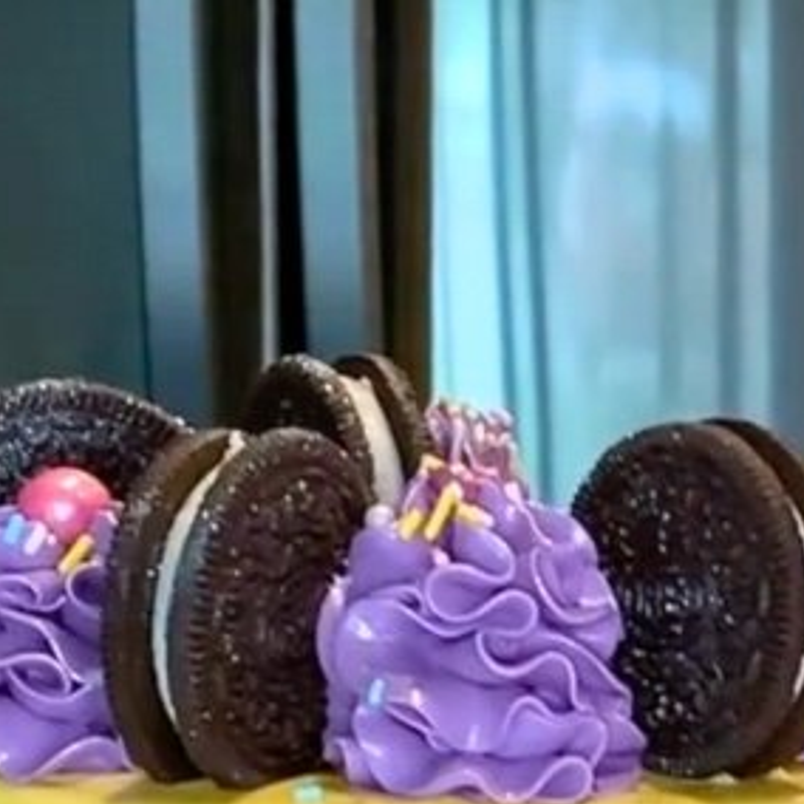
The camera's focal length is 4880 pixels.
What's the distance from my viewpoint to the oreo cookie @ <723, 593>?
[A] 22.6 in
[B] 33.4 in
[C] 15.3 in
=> [A] 22.6 in
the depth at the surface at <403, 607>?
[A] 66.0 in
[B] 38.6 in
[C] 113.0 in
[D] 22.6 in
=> [D] 22.6 in
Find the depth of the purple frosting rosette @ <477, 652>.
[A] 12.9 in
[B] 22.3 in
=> [B] 22.3 in
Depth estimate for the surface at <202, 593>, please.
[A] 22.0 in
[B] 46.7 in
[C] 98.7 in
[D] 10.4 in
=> [A] 22.0 in
